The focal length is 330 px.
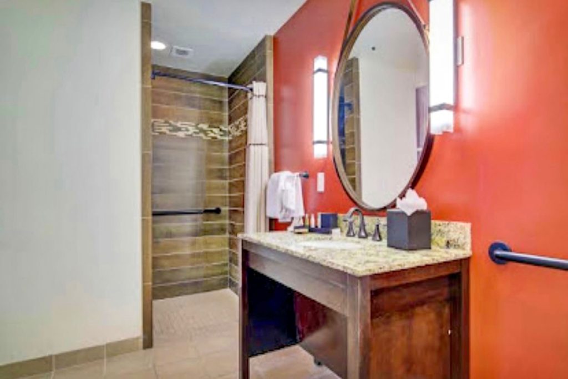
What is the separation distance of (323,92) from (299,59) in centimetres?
51

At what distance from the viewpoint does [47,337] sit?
2074mm

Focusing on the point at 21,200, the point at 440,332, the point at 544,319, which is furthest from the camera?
the point at 21,200

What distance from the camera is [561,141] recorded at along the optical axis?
1048mm

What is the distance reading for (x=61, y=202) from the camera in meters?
2.12

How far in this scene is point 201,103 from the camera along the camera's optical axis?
3766 millimetres

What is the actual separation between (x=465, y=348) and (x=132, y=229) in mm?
2086

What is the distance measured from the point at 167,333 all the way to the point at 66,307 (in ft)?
2.53

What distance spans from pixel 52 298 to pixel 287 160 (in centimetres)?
186

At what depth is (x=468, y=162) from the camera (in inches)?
51.6

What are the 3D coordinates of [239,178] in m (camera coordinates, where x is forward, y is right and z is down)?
(3.56, -0.48, -0.11)

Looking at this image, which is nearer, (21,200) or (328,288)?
(328,288)

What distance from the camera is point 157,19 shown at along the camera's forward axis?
2.65m

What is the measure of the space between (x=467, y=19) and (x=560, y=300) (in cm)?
107

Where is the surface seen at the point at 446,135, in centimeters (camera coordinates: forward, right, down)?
(140, 69, -23)

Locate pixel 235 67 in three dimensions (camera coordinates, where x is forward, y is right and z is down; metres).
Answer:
(3.65, -0.53, -1.34)

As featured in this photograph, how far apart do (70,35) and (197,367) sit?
228cm

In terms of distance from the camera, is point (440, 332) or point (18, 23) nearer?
point (440, 332)

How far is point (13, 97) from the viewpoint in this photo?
79.0 inches

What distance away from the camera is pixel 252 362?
2.14 meters

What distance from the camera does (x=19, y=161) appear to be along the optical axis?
2.02 meters

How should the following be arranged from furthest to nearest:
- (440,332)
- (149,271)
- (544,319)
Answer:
(149,271) → (440,332) → (544,319)

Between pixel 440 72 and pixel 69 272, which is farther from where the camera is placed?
pixel 69 272
